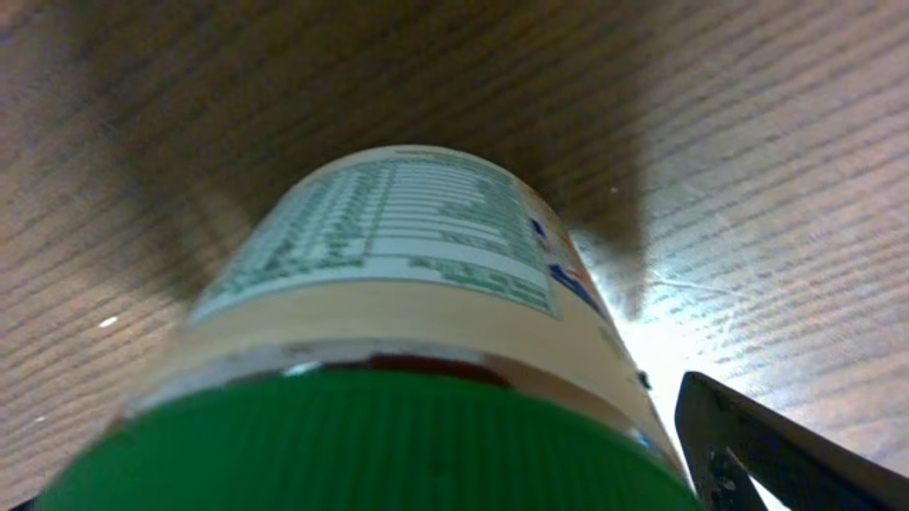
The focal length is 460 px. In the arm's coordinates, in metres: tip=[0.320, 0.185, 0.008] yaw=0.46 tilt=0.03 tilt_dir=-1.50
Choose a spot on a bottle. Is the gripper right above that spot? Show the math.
Bottle: at (392, 371)
Where the gripper would land: (451, 357)
Gap right in the picture: about -0.004 m
Gap up in the picture: about 0.049 m, ignoring height (the point only appears below the landing spot because of the viewpoint)
Picture right, in the arm's axes = (cos(yaw), sin(yaw)) = (cos(0.46), sin(0.46)) = (0.896, 0.444)
Picture up, in the arm's axes = (-sin(yaw), cos(yaw)) = (-0.444, 0.896)
Move = gap right * picture right + gap up * picture up = -0.004 * (0.896, 0.444) + 0.049 * (-0.444, 0.896) = (-0.025, 0.042) m
Target = tip + move = (0.320, 0.185) + (-0.025, 0.042) = (0.295, 0.227) m
Distance to move = sqrt((-0.025)^2 + 0.042^2) = 0.049 m
Lined up (within 0.02 m)? 0.049 >= 0.02, so no
